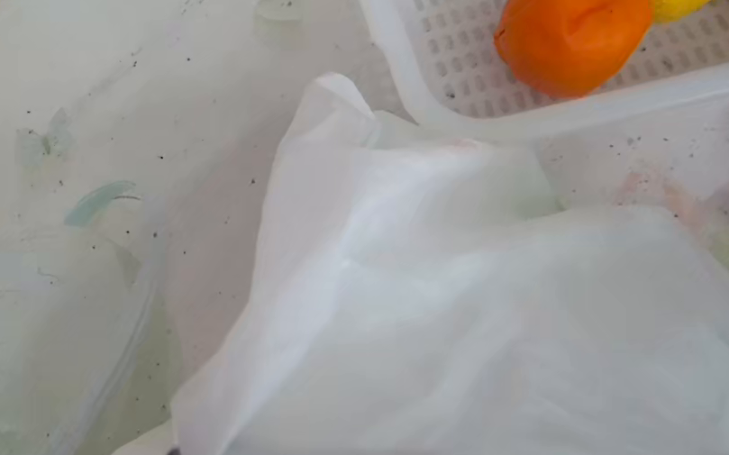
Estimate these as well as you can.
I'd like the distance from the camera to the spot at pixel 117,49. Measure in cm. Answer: Roughly 41.6 cm.
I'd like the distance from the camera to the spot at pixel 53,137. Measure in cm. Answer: Roughly 39.9 cm.
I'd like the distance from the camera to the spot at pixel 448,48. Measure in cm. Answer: Roughly 41.9 cm.
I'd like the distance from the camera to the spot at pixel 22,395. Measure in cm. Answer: Roughly 36.1 cm.
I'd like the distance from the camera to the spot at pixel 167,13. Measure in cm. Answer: Roughly 42.3 cm.
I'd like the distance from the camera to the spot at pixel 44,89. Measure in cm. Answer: Roughly 40.6 cm.
